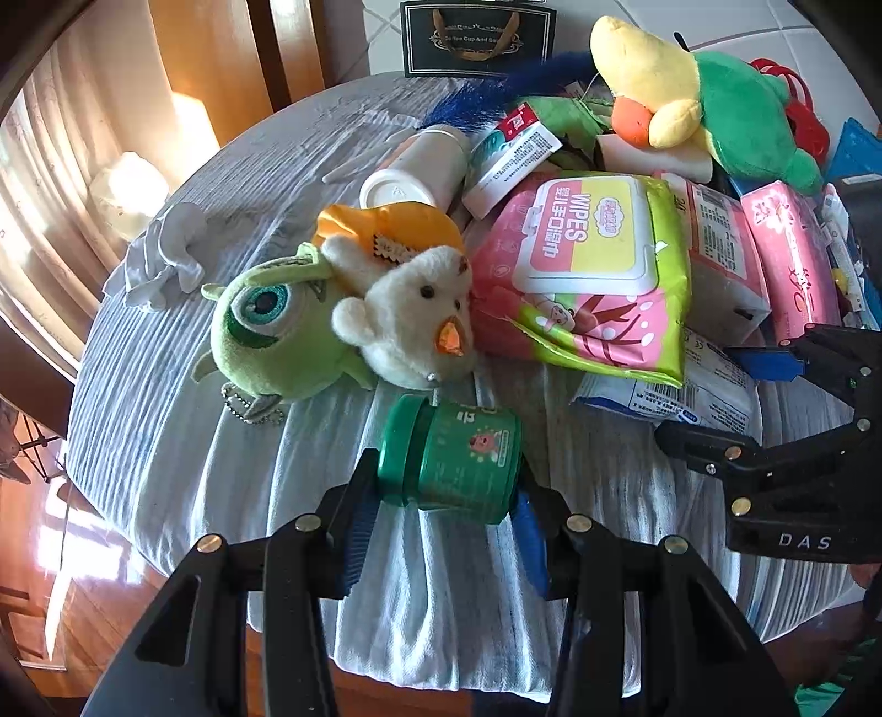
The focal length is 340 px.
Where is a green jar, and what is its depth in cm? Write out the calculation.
Position in the image: (448, 454)
Edges: (381, 445), (517, 471)
Span in the image = √((517 - 381)² + (471 - 445)²) = 138 px
True span ≈ 4.3 cm
Depth = focal length × true span / span in the image = 340 × 4.3 / 138 = 10.6 cm
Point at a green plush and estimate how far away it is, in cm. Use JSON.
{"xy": [277, 347], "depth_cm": 12.0}
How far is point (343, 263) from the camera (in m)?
0.128
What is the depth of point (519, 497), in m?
0.096
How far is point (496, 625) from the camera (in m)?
0.105
